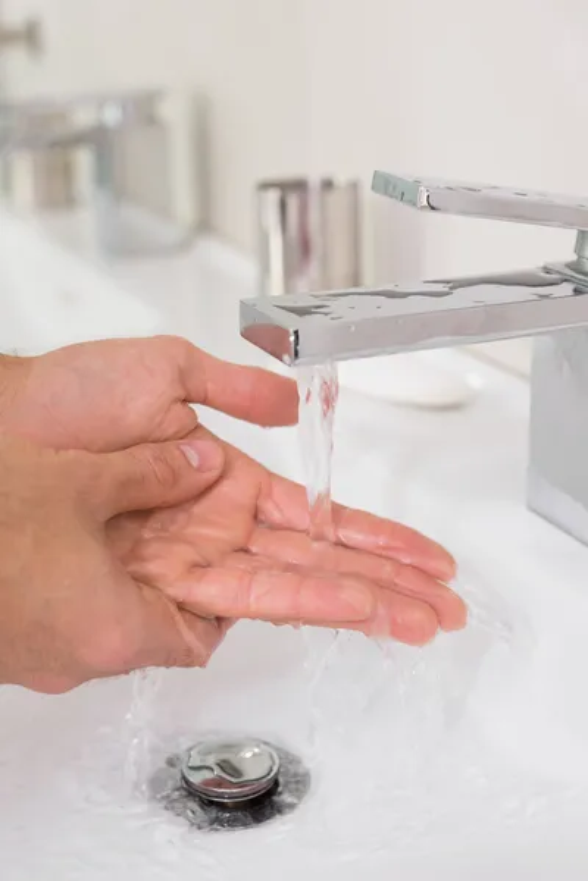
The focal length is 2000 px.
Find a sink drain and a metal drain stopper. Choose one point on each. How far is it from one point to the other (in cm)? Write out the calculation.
Sink drain: at (231, 783), depth: about 80.4 cm
Metal drain stopper: at (230, 770), depth: about 81.5 cm
Gap in the image plane: about 0.4 cm
Depth gap = 81.5 - 80.4 = 1.1 cm
Total distance = sqrt(gap in the image plane^2 + depth gap^2) = sqrt(0.4^2 + 1.1^2) = 1.2 cm
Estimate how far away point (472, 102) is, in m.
0.988
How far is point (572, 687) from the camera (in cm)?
79.8
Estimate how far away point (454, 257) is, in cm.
103.8
